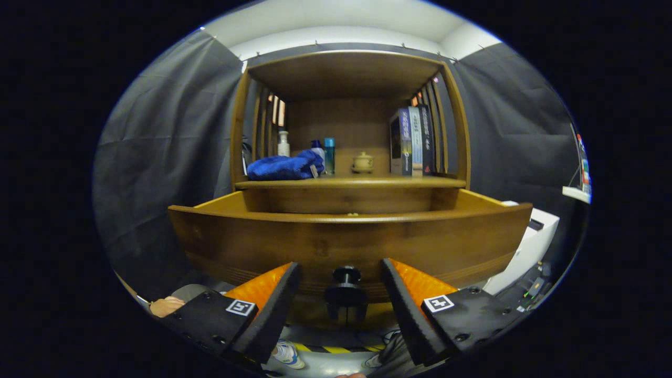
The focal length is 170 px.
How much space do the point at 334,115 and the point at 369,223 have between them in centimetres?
69.1

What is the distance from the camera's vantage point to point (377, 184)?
352 mm

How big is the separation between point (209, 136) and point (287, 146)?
0.721m

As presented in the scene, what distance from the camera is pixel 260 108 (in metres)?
0.437

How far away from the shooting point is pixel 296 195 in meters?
0.501

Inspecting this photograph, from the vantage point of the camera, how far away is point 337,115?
2.229 ft

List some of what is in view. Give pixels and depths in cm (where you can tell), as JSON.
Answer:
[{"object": "white bottle", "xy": [283, 143], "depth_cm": 61.2}, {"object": "white box", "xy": [527, 247]}, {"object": "tall teal bottle", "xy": [329, 155], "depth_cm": 62.9}, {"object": "big brown wooden cabinet", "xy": [349, 131], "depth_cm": 69.2}, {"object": "crumpled blue cloth", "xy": [283, 167], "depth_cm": 39.5}, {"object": "small round black knob", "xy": [346, 294]}]

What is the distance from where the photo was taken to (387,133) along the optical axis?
2.225 feet

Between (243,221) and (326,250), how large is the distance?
0.092m

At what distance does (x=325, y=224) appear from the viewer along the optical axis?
5.82 inches

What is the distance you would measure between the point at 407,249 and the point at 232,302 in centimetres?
15.4

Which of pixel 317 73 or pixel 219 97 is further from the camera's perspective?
pixel 219 97

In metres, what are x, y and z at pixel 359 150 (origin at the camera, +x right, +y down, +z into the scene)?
(0.082, -0.222, 0.706)

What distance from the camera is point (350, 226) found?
0.147 m

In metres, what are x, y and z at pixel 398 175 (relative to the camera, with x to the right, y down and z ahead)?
(0.184, -0.074, 0.524)

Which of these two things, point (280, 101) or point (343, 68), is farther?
point (280, 101)

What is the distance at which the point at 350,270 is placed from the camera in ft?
0.507

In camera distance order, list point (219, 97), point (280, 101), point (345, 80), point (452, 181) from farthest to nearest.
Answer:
point (219, 97), point (280, 101), point (345, 80), point (452, 181)
